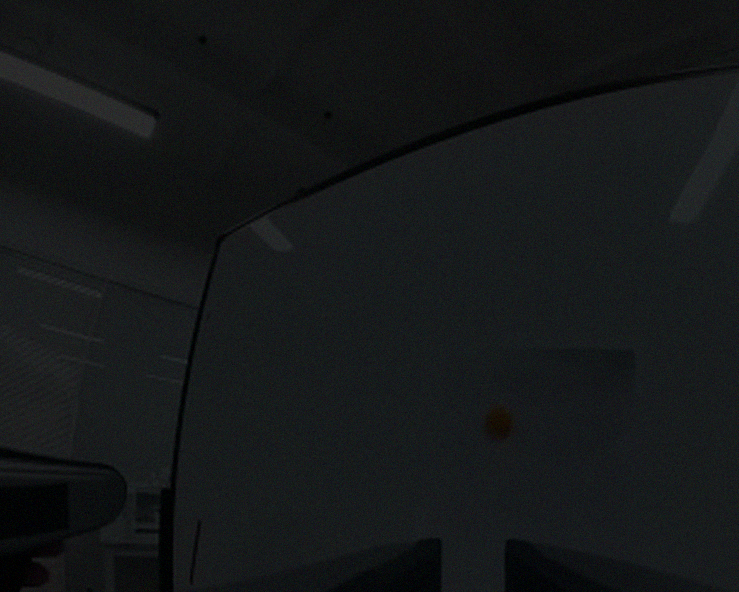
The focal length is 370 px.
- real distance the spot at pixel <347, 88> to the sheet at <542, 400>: 3.19 m
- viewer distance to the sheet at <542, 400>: 0.32 m
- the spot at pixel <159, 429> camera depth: 2.93 m
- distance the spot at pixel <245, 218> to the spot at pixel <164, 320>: 1.40 m
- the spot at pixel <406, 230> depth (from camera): 0.55 m
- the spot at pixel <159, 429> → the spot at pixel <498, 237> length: 3.37 m
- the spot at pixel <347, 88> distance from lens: 2.94 m
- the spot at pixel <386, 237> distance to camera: 0.57 m
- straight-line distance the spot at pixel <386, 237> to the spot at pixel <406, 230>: 0.03 m
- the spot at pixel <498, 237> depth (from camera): 0.44 m
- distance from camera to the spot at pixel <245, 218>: 4.05 m
